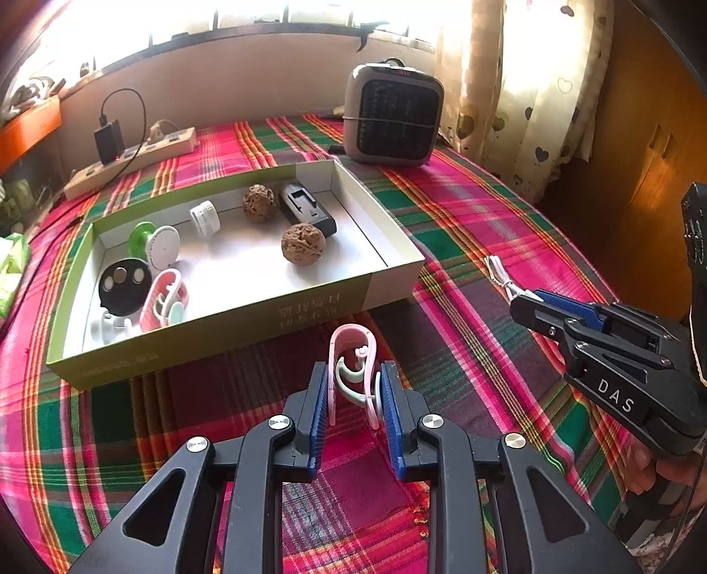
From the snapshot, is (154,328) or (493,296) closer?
(154,328)

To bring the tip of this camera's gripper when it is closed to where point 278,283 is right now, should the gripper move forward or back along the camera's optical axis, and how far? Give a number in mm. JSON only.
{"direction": "forward", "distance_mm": 46}

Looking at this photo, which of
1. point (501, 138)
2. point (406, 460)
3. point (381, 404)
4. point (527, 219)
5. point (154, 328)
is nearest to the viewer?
point (406, 460)

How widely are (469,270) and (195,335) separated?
201mm

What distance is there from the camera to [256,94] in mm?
405

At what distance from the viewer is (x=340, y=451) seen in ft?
0.387

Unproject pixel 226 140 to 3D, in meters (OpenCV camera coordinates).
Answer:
(-0.205, -0.259, 0.351)

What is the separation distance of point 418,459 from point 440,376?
0.090 m

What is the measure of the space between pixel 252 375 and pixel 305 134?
39.8cm

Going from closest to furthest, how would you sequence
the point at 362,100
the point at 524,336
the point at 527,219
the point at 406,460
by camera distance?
the point at 406,460
the point at 524,336
the point at 362,100
the point at 527,219

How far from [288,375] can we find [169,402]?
7.2 centimetres

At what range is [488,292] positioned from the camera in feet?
0.650

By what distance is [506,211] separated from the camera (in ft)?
0.969

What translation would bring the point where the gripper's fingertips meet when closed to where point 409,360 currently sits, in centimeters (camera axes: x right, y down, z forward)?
(3.3, 0.1, 2.4)

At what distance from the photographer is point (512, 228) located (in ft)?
0.885

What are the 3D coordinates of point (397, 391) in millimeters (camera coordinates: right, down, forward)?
(16, 33, 94)

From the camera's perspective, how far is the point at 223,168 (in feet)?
0.907

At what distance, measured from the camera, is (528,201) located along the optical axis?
0.744 meters

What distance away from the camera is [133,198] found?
232 millimetres

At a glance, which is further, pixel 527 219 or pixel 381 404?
pixel 527 219

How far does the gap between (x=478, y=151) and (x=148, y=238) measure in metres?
0.549

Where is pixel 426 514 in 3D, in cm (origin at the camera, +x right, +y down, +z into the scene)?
(3.6, 10.5, 9.9)

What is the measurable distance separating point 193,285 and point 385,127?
26.2 centimetres

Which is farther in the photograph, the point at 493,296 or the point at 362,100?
the point at 362,100

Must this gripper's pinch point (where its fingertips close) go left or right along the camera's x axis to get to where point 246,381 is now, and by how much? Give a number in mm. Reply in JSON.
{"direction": "left", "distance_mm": 57}

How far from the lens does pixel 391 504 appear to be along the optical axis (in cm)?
10.3

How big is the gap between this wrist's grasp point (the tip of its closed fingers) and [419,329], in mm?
59
